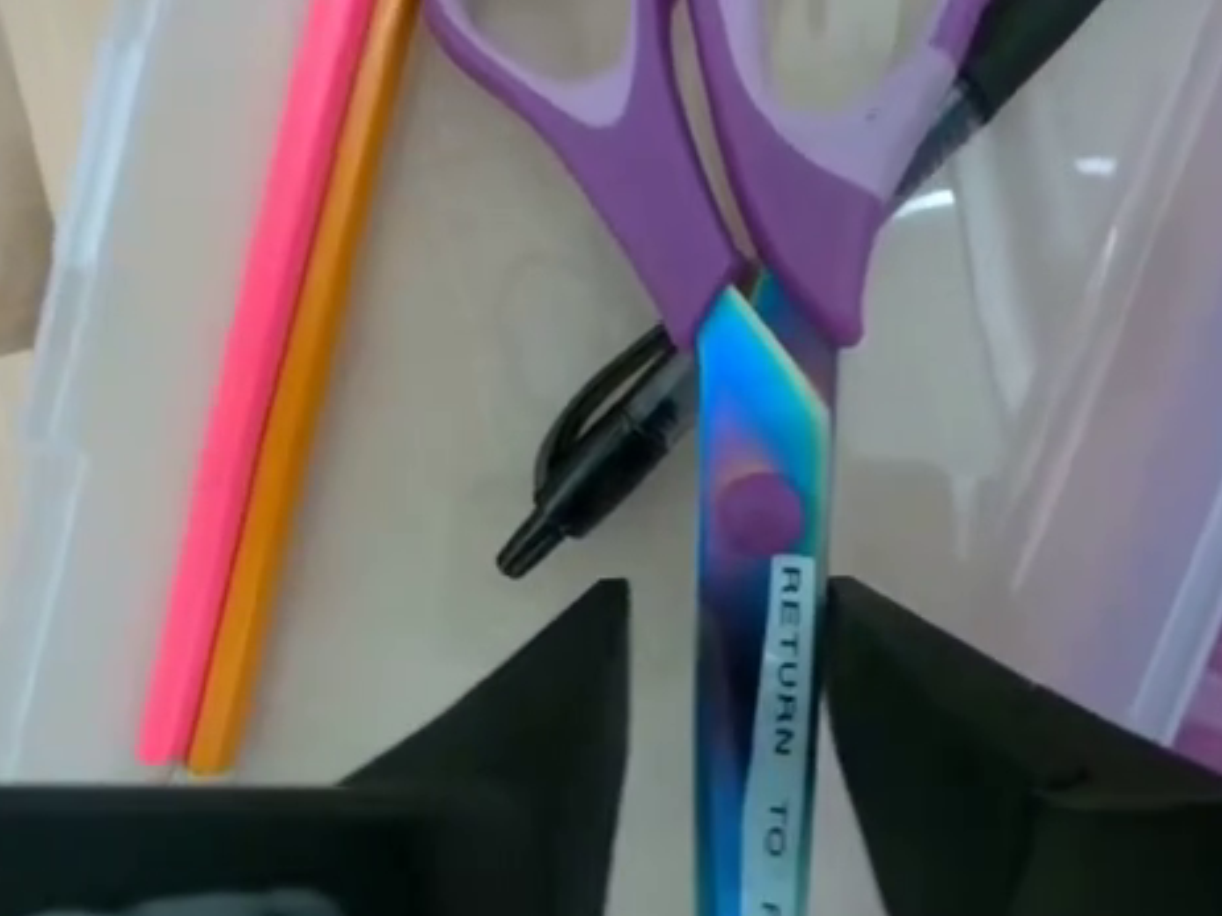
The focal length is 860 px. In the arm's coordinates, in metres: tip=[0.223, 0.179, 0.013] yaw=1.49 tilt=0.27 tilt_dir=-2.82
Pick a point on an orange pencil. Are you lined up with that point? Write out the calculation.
Orange pencil: pixel (286, 455)
Spot straight below the gripper: (721, 607)
Gap right in the image ≈ -0.066 m
Gap up in the image ≈ 0.017 m
Image right, in the arm's axes = (cos(yaw), sin(yaw)) = (cos(1.49), sin(1.49)) = (0.081, 0.997)
Image up, in the arm's axes = (-sin(yaw), cos(yaw)) = (-0.997, 0.081)
Move = gap right · image right + gap up · image up = -0.066 · (0.081, 0.997) + 0.017 · (-0.997, 0.081) = (-0.022, -0.064) m
Target = tip + move = (0.223, 0.179) + (-0.022, -0.064) = (0.201, 0.115) m
Length of the move = √((-0.022)² + (-0.064)²) = 0.068 m
Lined up (within 0.02 m)? 0.068 ≥ 0.02, so no
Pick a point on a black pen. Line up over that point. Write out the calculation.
Black pen: pixel (613, 460)
Spot straight below the gripper: (721, 607)
Gap right in the image ≈ -0.015 m
Gap up in the image ≈ 0.017 m
Image right, in the arm's axes = (cos(yaw), sin(yaw)) = (cos(1.49), sin(1.49)) = (0.081, 0.997)
Image up, in the arm's axes = (-sin(yaw), cos(yaw)) = (-0.997, 0.081)
Move = gap right · image right + gap up · image up = -0.015 · (0.081, 0.997) + 0.017 · (-0.997, 0.081) = (-0.018, -0.014) m
Target = tip + move = (0.223, 0.179) + (-0.018, -0.014) = (0.205, 0.165) m
Length of the move = √((-0.018)² + (-0.014)²) = 0.023 m
Lined up to begin with (within 0.02 m)? 0.023 ≥ 0.02, so no
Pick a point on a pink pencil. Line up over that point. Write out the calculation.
Pink pencil: pixel (281, 331)
Spot straight below the gripper: (721, 607)
Gap right in the image ≈ -0.066 m
Gap up in the image ≈ 0.035 m
Image right, in the arm's axes = (cos(yaw), sin(yaw)) = (cos(1.49), sin(1.49)) = (0.081, 0.997)
Image up, in the arm's axes = (-sin(yaw), cos(yaw)) = (-0.997, 0.081)
Move = gap right · image right + gap up · image up = -0.066 · (0.081, 0.997) + 0.035 · (-0.997, 0.081) = (-0.040, -0.063) m
Target = tip + move = (0.223, 0.179) + (-0.040, -0.063) = (0.183, 0.116) m
Length of the move = √((-0.040)² + (-0.063)²) = 0.075 m
Lined up to begin with (within 0.02 m)? 0.075 ≥ 0.02, so no
